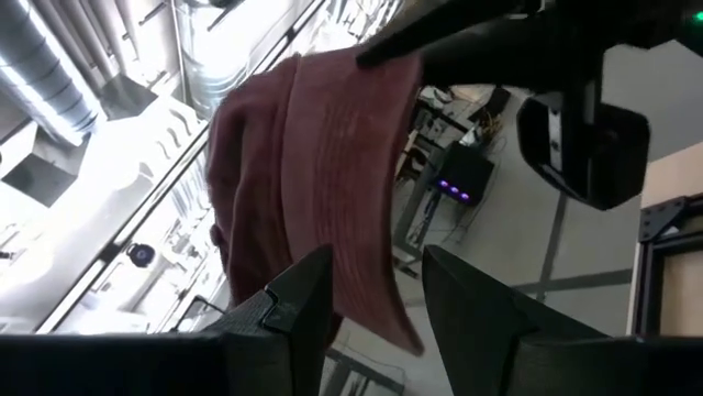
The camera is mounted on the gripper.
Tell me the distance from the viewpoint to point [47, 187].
71.7 inches
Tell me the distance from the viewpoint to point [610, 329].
56.8 inches
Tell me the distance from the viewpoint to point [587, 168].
6.6 inches
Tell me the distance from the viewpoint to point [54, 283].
89.6 inches
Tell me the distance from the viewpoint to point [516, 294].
2.8 inches
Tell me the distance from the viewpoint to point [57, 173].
72.9 inches
